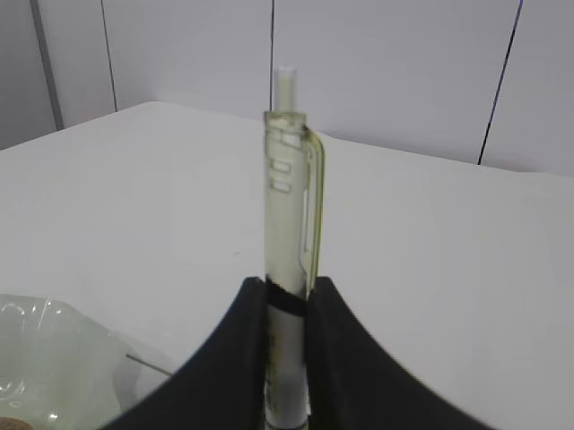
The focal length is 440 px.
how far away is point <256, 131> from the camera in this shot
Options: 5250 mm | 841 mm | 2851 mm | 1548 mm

841 mm

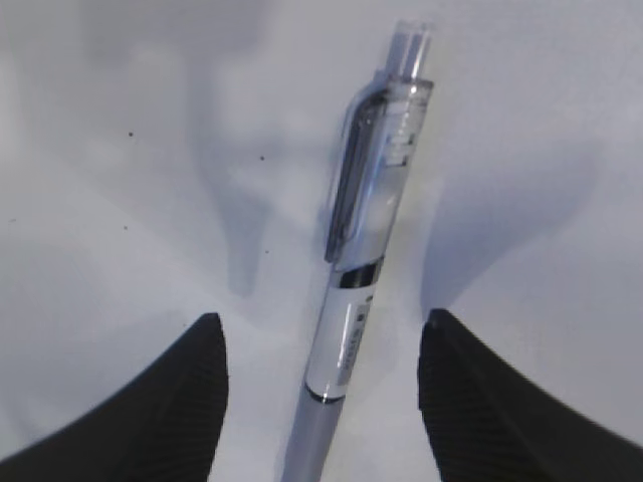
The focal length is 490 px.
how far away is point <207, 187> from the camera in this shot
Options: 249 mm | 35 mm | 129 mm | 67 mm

129 mm

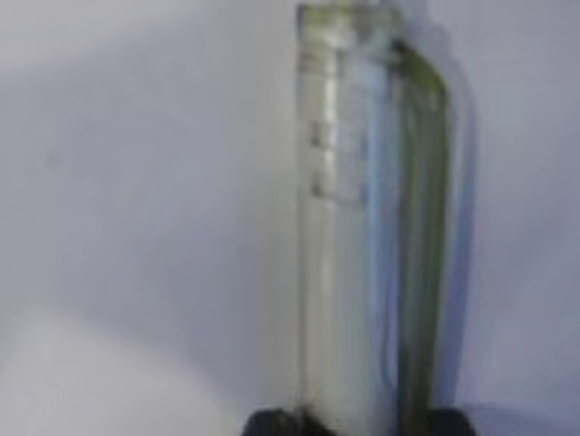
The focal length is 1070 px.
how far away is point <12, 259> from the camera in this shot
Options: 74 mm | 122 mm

122 mm

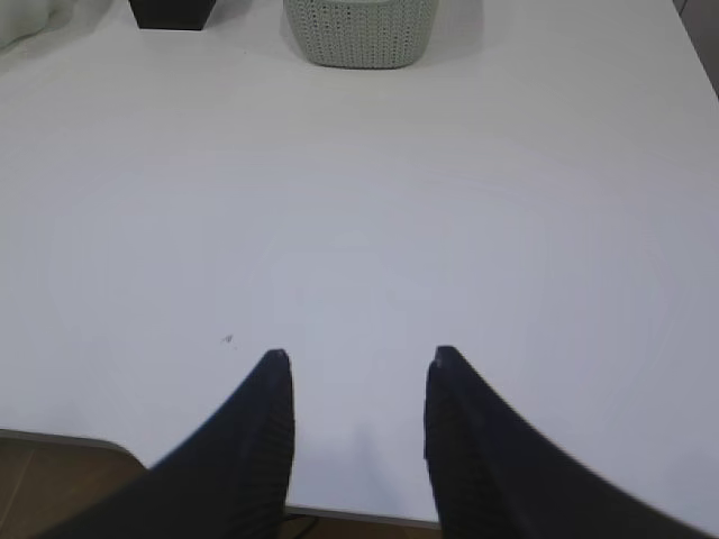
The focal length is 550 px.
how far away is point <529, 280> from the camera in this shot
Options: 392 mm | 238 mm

392 mm

